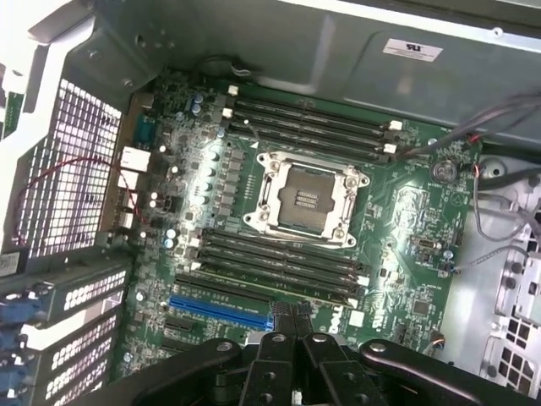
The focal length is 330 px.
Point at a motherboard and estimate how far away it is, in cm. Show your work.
Location: (279, 196)
Edges: (135, 224), (457, 251)
Span in pixels = √((457 - 135)² + (251 - 224)²) = 323 px
Physical span ≈ 29.2 cm
Distance from the camera = focal length · physical span / span in pixels = 330 · 29.2 / 323 = 29.8 cm
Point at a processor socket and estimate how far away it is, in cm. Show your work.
Location: (307, 194)
Edges: (260, 191), (353, 210)
Span in pixels = √((353 - 260)² + (210 - 191)²) = 95 px
Physical span ≈ 8.4 cm
Distance from the camera = focal length · physical span / span in pixels = 330 · 8.4 / 95 = 29.2 cm
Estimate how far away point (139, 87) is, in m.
0.256
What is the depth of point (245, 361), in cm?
10.1
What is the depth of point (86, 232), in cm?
25.7
